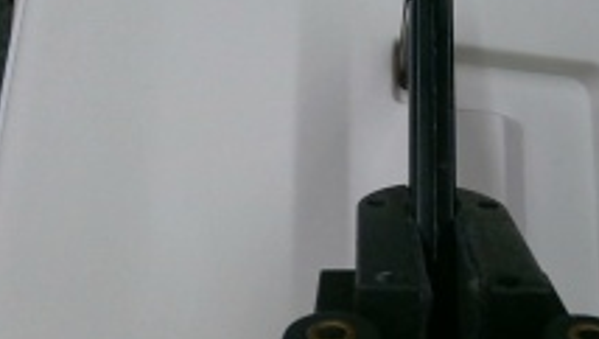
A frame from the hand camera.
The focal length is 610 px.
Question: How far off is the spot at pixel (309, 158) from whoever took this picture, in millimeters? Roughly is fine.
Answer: 133 mm

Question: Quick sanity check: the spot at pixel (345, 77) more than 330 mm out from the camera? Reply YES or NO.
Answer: NO

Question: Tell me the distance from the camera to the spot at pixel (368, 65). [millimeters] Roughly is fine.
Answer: 146 mm

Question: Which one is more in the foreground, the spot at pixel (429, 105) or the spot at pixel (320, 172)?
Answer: the spot at pixel (429, 105)

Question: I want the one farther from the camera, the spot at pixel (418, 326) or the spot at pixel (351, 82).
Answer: the spot at pixel (351, 82)

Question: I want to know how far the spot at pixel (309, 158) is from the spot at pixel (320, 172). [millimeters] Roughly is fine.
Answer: 4 mm

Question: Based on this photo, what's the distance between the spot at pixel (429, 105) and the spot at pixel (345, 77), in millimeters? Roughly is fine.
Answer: 54 mm

